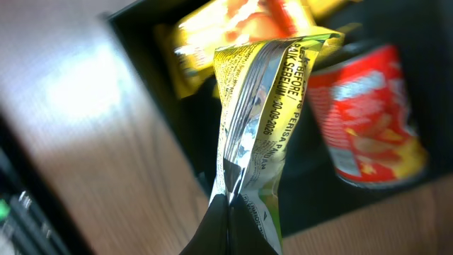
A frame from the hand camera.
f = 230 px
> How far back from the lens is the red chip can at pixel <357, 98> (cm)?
I'd estimate 15.7 cm.
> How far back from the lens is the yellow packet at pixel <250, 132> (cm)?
I'd estimate 9.0 cm.
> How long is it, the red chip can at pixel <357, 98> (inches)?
That's around 4.4 in.
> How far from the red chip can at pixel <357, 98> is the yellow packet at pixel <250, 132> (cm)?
They're about 10.7 cm apart.
